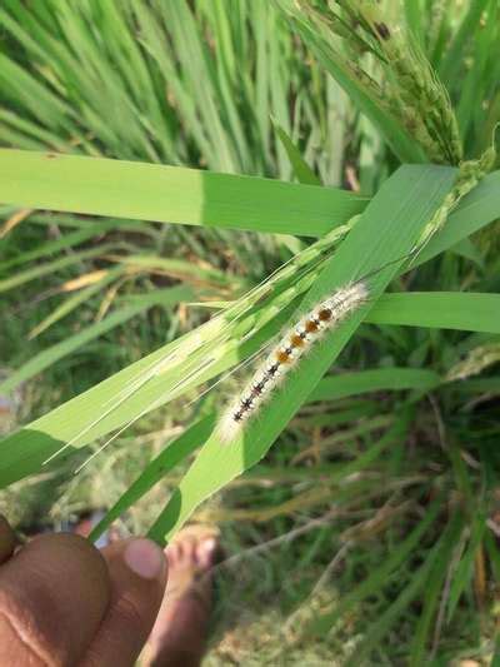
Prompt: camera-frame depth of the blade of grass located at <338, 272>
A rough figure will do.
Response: about 8 inches

